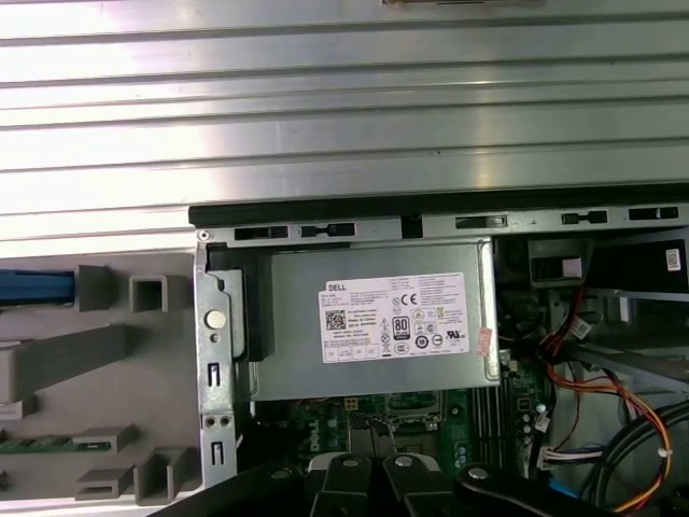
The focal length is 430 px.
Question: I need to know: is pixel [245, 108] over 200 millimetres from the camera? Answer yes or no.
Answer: Yes.

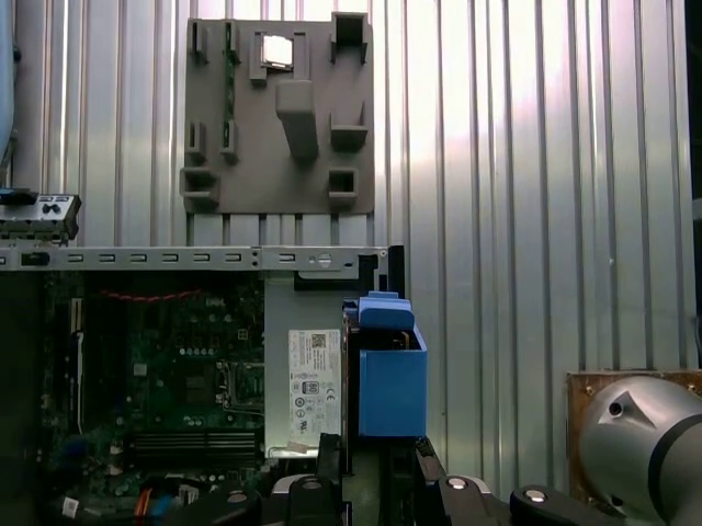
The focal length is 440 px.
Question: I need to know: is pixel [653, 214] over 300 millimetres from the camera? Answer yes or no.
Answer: Yes.

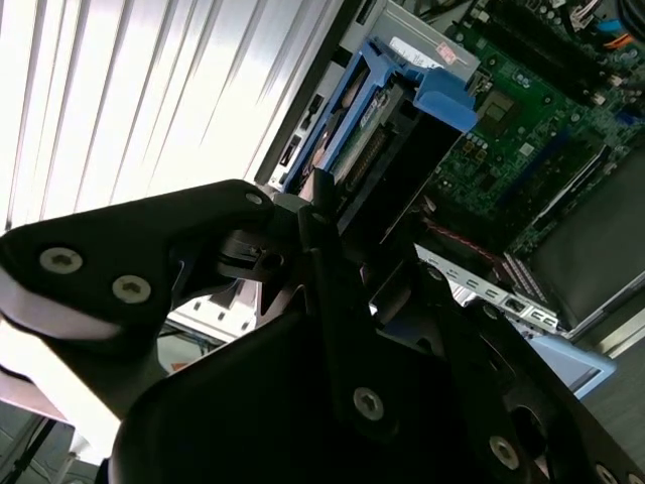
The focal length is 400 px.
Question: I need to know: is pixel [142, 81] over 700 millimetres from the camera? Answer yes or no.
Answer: No.

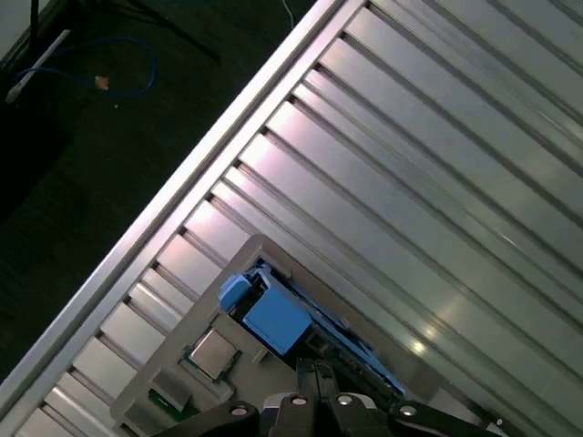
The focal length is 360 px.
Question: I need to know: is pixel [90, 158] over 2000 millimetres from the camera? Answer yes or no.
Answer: No.

